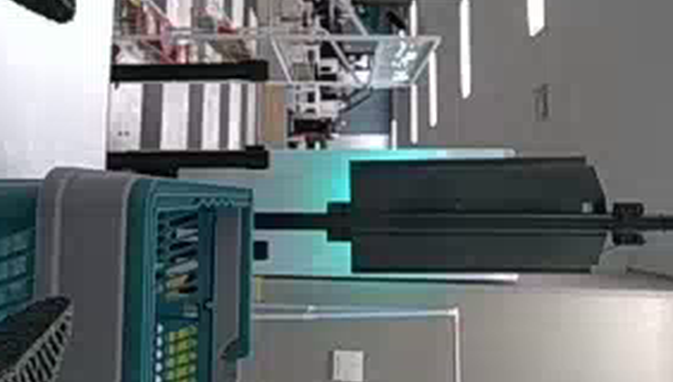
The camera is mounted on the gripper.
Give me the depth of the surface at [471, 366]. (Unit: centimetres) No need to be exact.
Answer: 223 centimetres
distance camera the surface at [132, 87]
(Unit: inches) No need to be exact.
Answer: 108 inches
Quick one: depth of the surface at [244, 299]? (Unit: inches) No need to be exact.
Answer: 22 inches
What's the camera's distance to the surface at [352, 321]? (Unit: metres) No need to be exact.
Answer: 2.26 metres
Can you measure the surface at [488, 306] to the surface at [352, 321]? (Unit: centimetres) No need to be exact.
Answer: 56 centimetres
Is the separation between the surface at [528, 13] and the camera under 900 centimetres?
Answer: Yes
